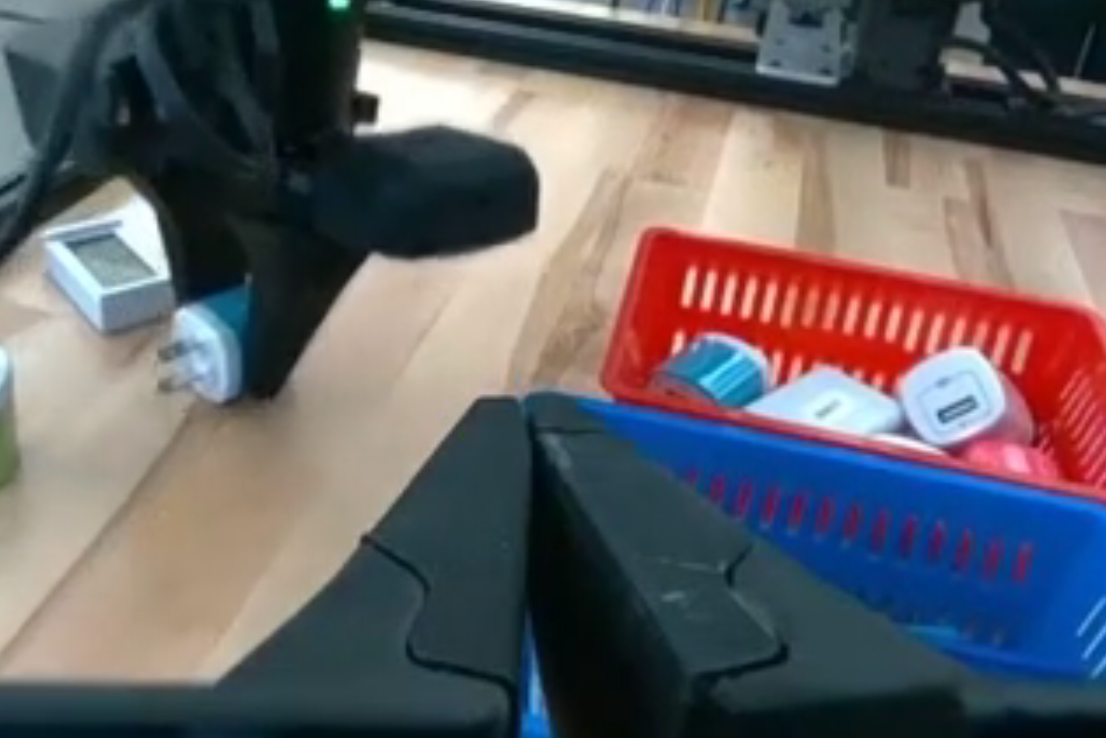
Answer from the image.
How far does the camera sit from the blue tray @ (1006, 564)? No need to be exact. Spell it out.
eleven inches

